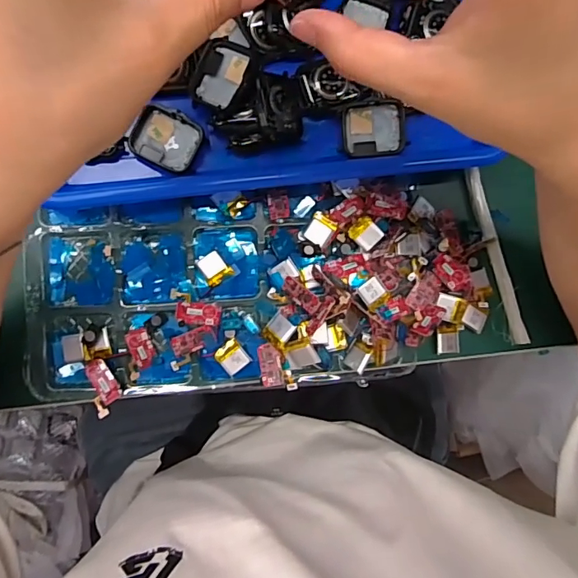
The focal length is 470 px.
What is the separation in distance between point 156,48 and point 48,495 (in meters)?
0.882

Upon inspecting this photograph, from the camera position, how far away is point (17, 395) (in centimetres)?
31.7

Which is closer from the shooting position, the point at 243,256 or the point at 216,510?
the point at 216,510

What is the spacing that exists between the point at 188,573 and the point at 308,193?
239 millimetres

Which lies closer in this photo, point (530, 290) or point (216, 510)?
point (216, 510)

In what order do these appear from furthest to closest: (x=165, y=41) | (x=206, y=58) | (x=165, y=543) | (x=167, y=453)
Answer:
(x=167, y=453), (x=206, y=58), (x=165, y=543), (x=165, y=41)

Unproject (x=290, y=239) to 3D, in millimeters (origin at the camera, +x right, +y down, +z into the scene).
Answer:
(1, -35, 332)

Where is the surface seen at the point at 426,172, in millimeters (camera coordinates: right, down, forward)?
(101, -86, 348)

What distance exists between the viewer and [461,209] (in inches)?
14.17

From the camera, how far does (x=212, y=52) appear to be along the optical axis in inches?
11.88

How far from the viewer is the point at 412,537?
0.246 m

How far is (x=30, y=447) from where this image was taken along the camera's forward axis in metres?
0.812

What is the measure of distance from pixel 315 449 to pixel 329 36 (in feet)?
0.943

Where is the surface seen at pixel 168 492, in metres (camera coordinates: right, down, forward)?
(-0.074, 0.125, 0.291)

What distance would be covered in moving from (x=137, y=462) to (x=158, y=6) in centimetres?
44.0

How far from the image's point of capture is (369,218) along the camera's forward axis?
32.2 cm

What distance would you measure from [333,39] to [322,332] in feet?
0.659

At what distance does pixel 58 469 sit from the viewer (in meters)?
0.817

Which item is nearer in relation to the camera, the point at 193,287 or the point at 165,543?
the point at 165,543

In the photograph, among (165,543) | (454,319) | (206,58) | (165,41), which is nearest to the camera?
(165,41)

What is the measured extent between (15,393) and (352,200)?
0.263 m

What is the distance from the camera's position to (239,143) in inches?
12.40

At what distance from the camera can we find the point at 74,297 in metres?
0.322
